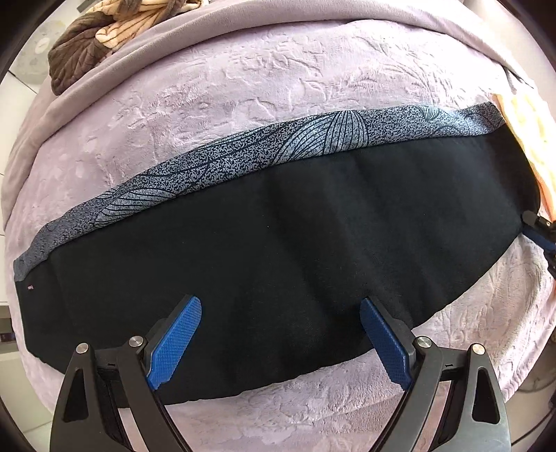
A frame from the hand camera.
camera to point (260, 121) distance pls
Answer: 15.4 cm
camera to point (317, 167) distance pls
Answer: 13.8 cm
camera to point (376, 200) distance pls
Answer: 13.0 cm
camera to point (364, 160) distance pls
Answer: 13.7 cm
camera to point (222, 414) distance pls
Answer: 11.9 cm
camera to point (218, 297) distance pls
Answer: 12.3 cm
